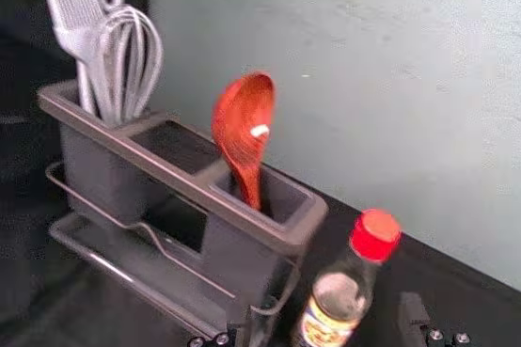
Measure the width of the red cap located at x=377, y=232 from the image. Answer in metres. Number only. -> 0.031
